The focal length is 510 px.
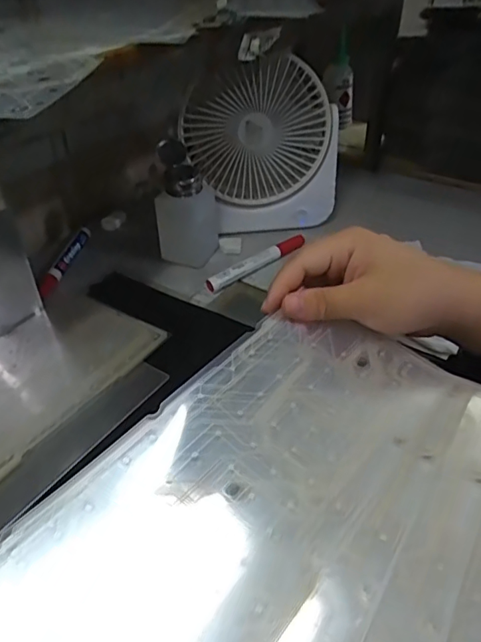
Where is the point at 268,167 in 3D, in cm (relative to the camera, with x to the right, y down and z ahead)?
(3.3, -18.1, 60.1)

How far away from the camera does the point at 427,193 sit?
756mm

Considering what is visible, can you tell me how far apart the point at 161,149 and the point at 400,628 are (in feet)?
1.540

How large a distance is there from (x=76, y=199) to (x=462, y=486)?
59.5cm

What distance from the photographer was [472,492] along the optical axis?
280mm

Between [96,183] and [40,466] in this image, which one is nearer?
[40,466]

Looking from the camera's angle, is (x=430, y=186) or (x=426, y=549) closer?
(x=426, y=549)

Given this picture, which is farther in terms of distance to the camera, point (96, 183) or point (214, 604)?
point (96, 183)

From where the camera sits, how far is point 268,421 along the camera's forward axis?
0.308 m

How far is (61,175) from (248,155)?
25.3 cm

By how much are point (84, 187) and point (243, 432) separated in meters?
0.513

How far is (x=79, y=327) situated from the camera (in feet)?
1.625

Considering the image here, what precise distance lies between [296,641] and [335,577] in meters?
0.034

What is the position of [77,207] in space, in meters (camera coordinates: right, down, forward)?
(-0.224, -0.155, 0.703)

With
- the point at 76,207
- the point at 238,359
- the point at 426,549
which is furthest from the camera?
the point at 76,207

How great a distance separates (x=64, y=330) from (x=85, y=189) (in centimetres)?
28.0

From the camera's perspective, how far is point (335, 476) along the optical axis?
0.937ft

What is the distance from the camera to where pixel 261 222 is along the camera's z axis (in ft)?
2.094

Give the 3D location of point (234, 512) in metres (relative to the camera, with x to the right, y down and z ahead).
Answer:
(-0.003, 0.099, 0.265)

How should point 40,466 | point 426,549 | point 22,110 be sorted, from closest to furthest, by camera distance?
point 22,110, point 426,549, point 40,466

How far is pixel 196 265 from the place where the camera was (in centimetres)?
60.0

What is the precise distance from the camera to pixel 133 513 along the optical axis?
0.855 ft

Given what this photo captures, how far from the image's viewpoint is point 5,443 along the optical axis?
384mm
